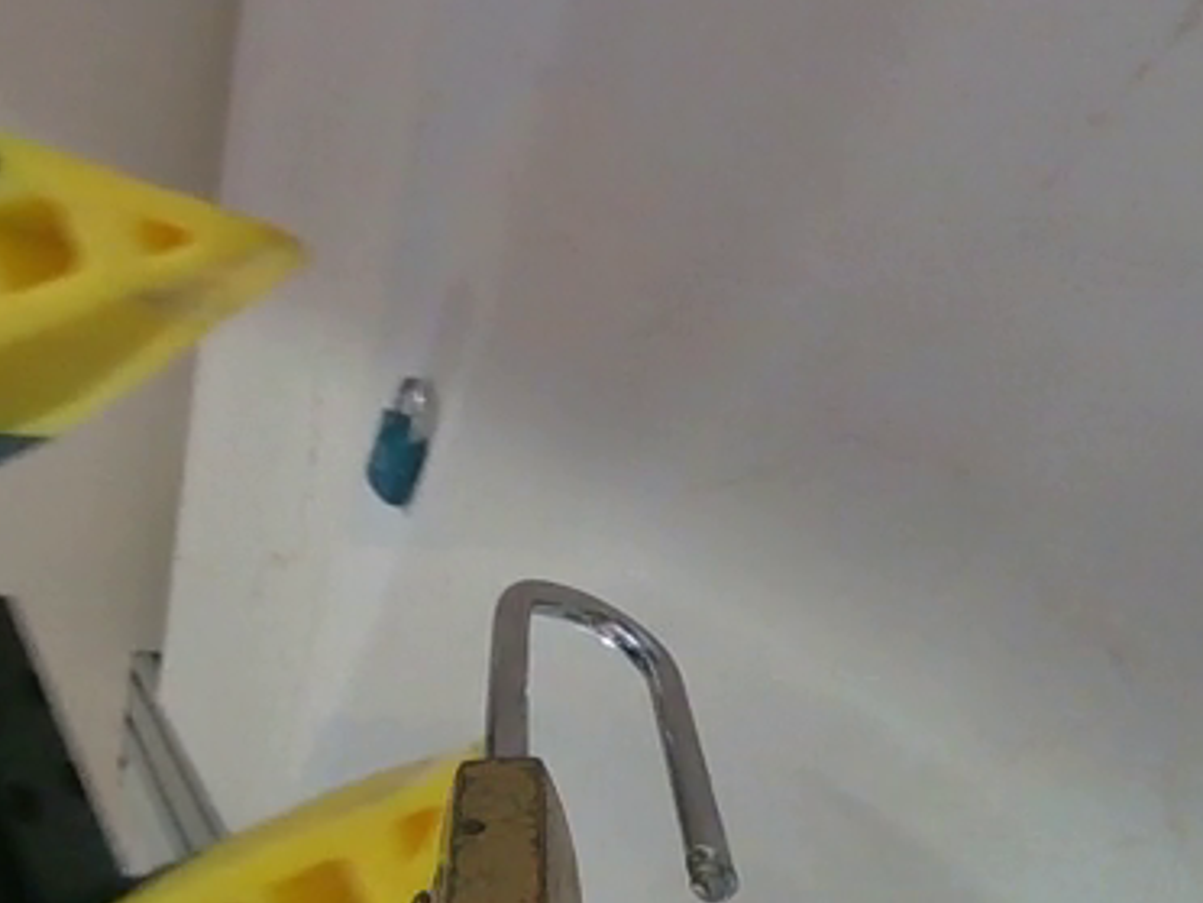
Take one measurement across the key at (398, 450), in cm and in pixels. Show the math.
Real size ≈ 4.2 cm
Edge pixels: (382, 499), (422, 379)
Size in pixels = √((422 - 382)² + (499 - 379)²) = 126 px
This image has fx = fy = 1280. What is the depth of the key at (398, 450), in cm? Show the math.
Distance = focal length · real size / size in pixels = 1280 · 4.2 / 126 = 42.7 cm
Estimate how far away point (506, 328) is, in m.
0.380
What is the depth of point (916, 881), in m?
0.231
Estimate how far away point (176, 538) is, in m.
0.716
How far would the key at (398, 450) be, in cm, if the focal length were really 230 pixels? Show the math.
Distance = focal length · real size / size in pixels = 230 · 4.2 / 126 = 7.7 cm
